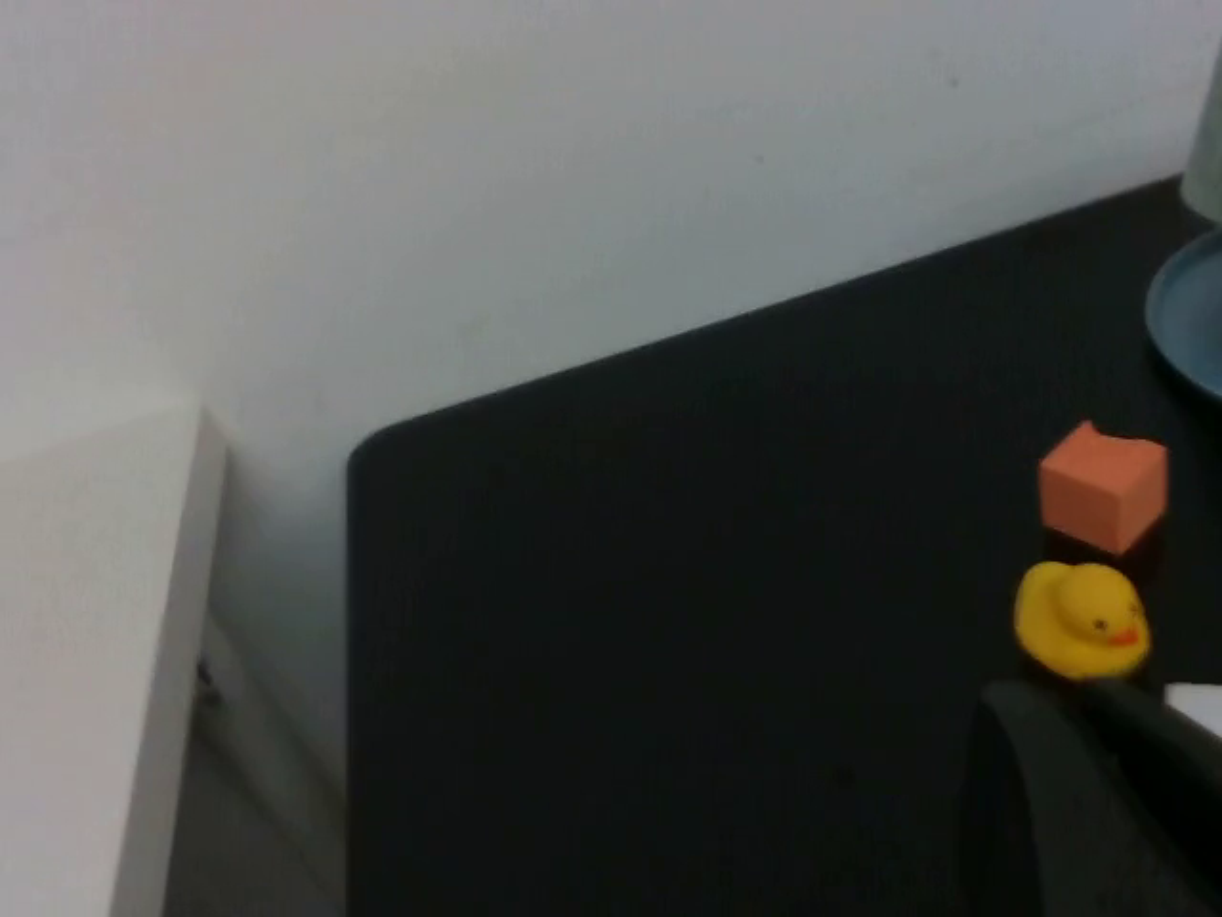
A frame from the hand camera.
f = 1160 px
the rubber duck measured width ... 0.053 meters
